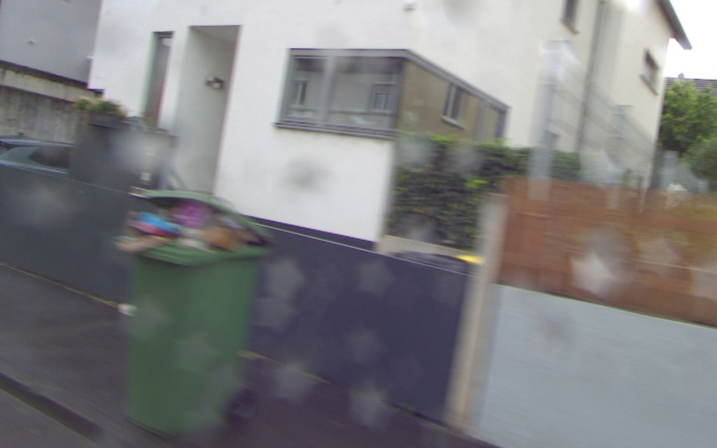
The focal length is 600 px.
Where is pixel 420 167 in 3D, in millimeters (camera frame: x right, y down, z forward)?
(712, -614, 6669)

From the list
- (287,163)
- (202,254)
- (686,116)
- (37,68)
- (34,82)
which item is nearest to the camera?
(202,254)

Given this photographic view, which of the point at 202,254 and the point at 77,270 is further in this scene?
the point at 77,270

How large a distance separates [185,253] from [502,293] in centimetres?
184

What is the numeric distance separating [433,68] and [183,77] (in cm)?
412

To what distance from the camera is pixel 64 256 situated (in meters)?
6.90

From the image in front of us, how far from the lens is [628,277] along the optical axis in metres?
3.16

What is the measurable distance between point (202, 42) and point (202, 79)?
1.72 ft

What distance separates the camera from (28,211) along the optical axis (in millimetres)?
7439

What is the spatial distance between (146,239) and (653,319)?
2837 millimetres

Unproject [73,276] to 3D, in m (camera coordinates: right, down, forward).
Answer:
(-2.94, 0.52, 6.74)

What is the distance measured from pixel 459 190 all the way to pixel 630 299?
3.21 m

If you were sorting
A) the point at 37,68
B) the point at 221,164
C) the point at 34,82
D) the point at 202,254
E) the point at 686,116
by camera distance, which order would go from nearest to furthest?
the point at 202,254
the point at 221,164
the point at 34,82
the point at 37,68
the point at 686,116

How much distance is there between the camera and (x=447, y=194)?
6.27 meters

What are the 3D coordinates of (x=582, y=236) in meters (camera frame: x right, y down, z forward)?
(1.45, 0.08, 3.73)

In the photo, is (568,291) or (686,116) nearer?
(568,291)

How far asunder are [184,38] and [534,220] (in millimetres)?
7245

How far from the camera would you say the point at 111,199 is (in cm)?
643

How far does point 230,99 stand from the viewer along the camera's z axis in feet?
32.6

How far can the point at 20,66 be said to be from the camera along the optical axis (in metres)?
12.1

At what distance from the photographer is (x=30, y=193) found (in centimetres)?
738

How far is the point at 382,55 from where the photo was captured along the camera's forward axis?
22.5 feet

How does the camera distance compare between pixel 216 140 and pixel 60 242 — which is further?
pixel 216 140
